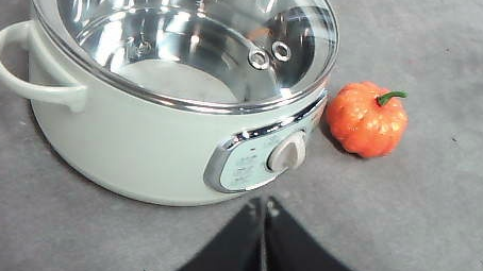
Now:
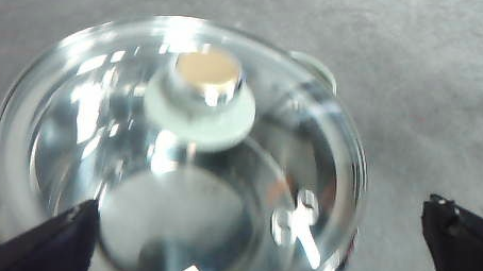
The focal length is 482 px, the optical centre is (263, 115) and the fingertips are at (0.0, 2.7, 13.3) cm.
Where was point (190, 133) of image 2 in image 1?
out of view
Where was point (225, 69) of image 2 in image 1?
out of view
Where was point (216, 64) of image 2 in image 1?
out of view
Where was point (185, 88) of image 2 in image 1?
out of view
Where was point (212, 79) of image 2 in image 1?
out of view
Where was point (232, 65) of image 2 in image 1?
out of view
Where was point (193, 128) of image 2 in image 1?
out of view
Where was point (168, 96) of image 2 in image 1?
out of view
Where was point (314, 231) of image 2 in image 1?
[288, 85]
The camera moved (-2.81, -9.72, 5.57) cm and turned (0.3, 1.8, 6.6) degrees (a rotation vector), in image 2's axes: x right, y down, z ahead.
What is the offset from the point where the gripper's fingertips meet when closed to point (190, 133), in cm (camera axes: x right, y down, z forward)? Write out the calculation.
Same point in image 1: out of view, so can't triangulate
Estimated depth ≈ 29.2 cm
Right of the camera = (x − centre x) × depth ÷ focal length = (190 − 263) × 29.2 ÷ 482 = -4.4 cm
Down from the camera = (y − centre y) × depth ÷ focal length = (133 − 115) × 29.2 ÷ 482 = 1.1 cm
Offset = (right, down, depth) − fingertips = (-4.4, 1.1, 29.2) − (0.0, 2.7, 13.3) = (-4.4, -1.6, 15.9) cm
Would the fingertips close on that exact spot? no
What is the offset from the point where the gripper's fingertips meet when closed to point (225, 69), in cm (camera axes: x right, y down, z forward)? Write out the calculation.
Same point in image 1: out of view, so can't triangulate
Estimated depth ≈ 29.7 cm
Right of the camera = (x − centre x) × depth ÷ focal length = (225 − 263) × 29.7 ÷ 482 = -2.3 cm
Down from the camera = (y − centre y) × depth ÷ focal length = (69 − 115) × 29.7 ÷ 482 = -2.8 cm
Offset = (right, down, depth) − fingertips = (-2.3, -2.8, 29.7) − (0.0, 2.7, 13.3) = (-2.3, -5.5, 16.4) cm
Would the fingertips close on that exact spot? no
